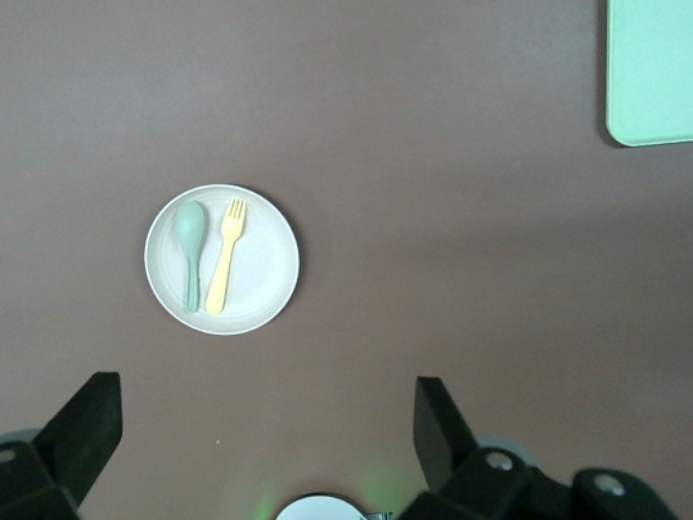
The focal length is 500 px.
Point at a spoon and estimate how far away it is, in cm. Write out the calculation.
Location: (189, 214)
Endpoints: (190, 201), (190, 312)
Apparent size = 312 - 201 = 111 px
Real size: about 15.0 cm
Depth = focal length * real size / apparent size = 500 * 15.0 / 111 = 67.6 cm
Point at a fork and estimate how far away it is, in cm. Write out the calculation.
Location: (235, 214)
Endpoints: (215, 313), (237, 199)
Apparent size = sqrt((237 - 215)^2 + (313 - 199)^2) = 116 px
Real size: about 15.6 cm
Depth = focal length * real size / apparent size = 500 * 15.6 / 116 = 67.2 cm
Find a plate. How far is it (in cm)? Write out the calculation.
Location: (264, 274)
Endpoints: (144, 259), (298, 259)
Apparent size = 298 - 144 = 154 px
Real size: about 20.0 cm
Depth = focal length * real size / apparent size = 500 * 20.0 / 154 = 64.9 cm
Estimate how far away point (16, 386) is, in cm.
69.8
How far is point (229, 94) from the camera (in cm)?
62.3
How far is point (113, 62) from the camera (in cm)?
62.1
